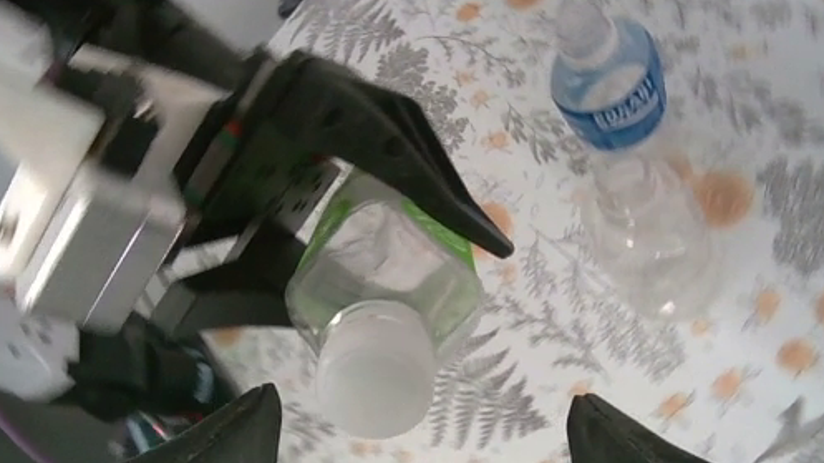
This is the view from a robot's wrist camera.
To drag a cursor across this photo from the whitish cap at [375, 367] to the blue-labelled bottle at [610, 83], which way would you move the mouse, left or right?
right

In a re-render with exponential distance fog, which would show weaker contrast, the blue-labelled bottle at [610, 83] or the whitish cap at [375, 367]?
the blue-labelled bottle

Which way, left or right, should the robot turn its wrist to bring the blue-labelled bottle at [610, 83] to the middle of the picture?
right

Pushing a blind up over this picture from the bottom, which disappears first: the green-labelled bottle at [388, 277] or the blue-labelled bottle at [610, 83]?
the green-labelled bottle

